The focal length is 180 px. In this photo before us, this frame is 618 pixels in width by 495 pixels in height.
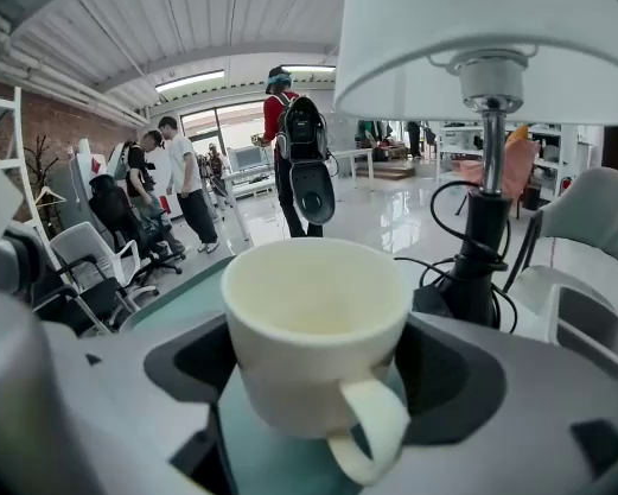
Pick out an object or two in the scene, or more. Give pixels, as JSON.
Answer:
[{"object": "cream cup", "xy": [312, 332]}]

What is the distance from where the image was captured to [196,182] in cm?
173.4

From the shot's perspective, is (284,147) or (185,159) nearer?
(284,147)

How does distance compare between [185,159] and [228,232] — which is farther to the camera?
[228,232]

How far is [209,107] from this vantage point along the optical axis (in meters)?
3.155

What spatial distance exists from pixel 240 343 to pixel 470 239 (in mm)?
178

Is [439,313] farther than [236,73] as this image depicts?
No

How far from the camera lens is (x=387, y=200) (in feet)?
8.336

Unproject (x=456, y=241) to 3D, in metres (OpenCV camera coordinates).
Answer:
(1.296, -0.020, 1.322)

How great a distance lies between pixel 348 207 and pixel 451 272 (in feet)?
8.316

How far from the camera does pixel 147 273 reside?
4.945 feet

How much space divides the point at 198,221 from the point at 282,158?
4.554 feet

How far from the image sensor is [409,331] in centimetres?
6.8

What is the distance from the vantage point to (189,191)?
1.637 m

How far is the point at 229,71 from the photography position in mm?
2365

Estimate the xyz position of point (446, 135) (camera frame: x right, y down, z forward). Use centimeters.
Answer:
(227.3, -176.1, 214.4)

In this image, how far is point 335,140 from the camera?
166.73 inches

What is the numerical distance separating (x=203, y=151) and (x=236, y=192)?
2961 mm
